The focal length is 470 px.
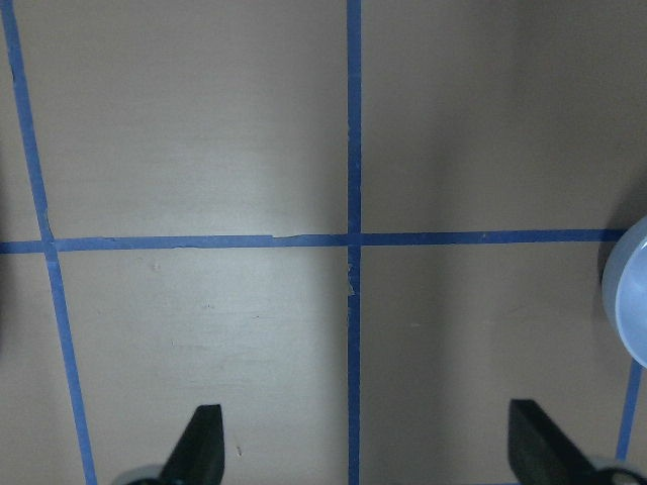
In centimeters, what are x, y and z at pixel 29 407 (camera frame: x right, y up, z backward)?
(-26.0, -14.4, -41.0)

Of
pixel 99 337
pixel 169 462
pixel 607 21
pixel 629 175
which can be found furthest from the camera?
pixel 99 337

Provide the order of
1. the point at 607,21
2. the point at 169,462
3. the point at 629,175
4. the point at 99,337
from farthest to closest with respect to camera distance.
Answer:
the point at 99,337, the point at 629,175, the point at 607,21, the point at 169,462

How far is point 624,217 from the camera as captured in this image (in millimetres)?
363

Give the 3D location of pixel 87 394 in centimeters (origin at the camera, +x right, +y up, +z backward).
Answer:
(-20.7, -13.0, -40.6)

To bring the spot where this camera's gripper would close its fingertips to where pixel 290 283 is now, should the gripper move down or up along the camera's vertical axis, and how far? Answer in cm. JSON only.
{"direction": "up", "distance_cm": 2.6}

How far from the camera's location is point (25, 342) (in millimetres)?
393

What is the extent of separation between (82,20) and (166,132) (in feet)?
0.30

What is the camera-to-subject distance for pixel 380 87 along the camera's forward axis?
0.34 m

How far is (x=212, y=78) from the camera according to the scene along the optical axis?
33.7 centimetres

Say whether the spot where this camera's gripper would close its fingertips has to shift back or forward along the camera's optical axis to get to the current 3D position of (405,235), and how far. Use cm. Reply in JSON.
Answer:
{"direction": "forward", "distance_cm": 20.7}

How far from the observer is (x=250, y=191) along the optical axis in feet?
1.18

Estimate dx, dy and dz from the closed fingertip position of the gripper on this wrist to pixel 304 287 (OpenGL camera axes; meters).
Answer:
(-0.030, 0.023, -0.219)

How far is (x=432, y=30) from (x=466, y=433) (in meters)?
0.33

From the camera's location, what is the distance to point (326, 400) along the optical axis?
1.335ft

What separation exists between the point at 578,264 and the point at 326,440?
26.0 cm

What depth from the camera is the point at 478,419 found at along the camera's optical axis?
0.41 meters

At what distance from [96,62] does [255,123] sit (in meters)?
0.12

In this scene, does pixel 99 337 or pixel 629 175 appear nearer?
pixel 629 175

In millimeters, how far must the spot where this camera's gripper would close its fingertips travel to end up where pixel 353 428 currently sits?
276

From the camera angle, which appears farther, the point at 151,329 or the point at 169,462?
the point at 151,329

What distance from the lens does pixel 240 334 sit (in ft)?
1.28

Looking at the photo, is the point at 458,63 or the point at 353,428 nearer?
the point at 458,63

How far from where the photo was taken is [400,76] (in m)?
0.34

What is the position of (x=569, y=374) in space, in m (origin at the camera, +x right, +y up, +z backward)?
(0.208, -0.111, -0.400)

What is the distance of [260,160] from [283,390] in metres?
0.20

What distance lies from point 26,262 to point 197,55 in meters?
0.21
